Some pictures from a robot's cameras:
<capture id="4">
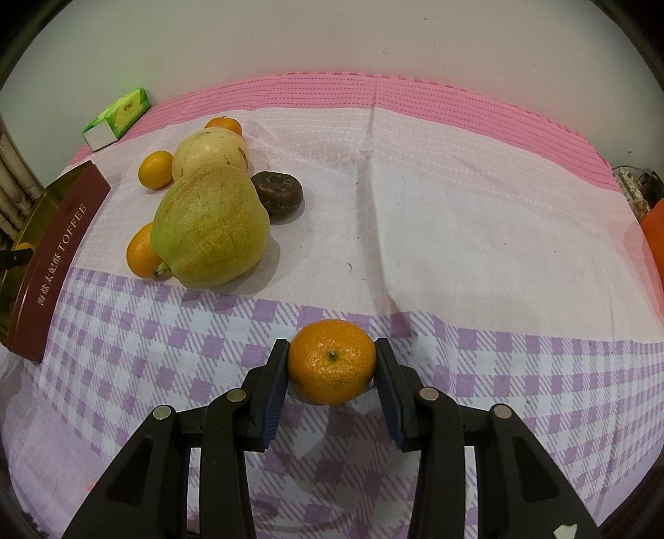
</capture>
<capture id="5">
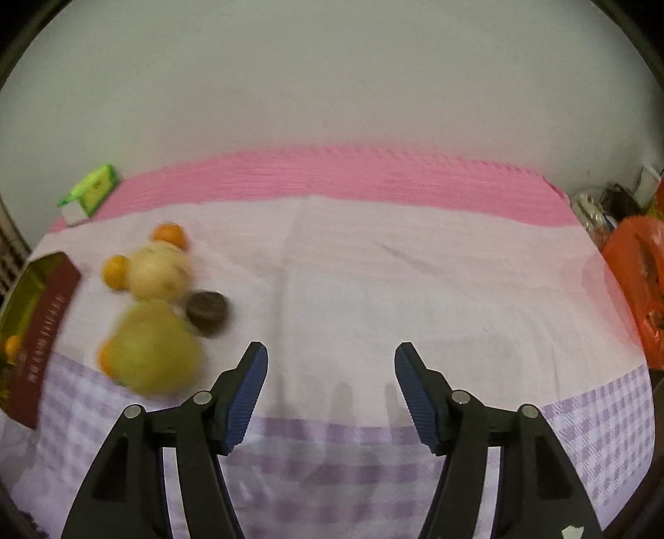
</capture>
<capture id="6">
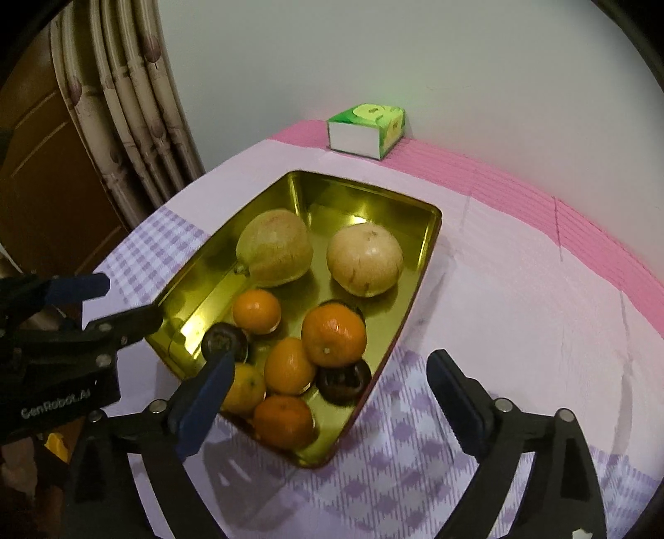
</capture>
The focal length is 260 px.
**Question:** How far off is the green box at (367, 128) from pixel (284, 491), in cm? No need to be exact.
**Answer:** 43 cm

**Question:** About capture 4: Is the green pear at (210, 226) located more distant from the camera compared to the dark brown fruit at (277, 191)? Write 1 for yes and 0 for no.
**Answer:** 0

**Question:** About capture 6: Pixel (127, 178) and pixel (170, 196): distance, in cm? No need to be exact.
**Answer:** 23 cm

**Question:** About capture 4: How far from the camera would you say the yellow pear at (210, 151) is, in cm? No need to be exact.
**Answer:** 15 cm

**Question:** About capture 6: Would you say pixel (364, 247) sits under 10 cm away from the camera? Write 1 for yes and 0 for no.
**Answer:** 0

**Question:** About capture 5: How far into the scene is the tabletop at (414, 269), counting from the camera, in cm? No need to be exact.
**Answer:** 22 cm

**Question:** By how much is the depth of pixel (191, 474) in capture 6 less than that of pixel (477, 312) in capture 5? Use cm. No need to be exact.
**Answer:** 6 cm

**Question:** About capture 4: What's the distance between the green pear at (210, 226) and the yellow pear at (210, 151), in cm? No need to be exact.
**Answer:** 9 cm

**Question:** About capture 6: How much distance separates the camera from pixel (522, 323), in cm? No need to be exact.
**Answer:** 19 cm

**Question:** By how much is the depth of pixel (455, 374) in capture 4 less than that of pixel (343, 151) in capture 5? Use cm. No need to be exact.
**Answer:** 26 cm

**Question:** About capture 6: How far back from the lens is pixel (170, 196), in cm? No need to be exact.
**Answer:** 91 cm

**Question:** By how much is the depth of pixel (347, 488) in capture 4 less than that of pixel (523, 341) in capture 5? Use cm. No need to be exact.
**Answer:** 8 cm

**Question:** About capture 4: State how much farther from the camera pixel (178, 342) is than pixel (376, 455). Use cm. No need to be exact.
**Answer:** 3 cm

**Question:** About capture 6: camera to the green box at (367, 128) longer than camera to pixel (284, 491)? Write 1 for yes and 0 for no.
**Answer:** 1

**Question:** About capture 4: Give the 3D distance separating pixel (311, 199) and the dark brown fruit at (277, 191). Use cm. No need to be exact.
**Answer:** 3 cm

